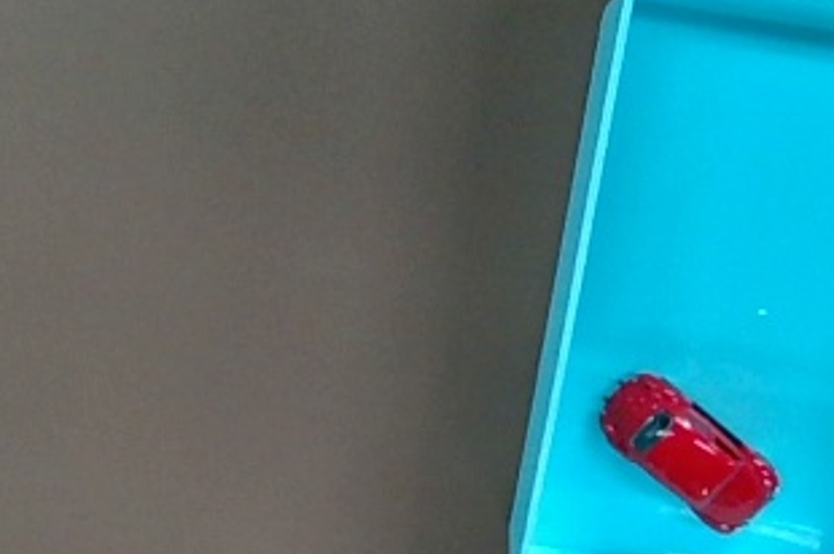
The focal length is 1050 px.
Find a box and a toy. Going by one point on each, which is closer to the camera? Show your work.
Box: at (560, 340), depth ~ 40.5 cm
Toy: at (690, 453), depth ~ 44.9 cm
Comparison: 40.5 < 44.9
Answer: box
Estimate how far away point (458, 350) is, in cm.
47.5
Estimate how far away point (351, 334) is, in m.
0.47
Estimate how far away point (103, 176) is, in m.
0.45
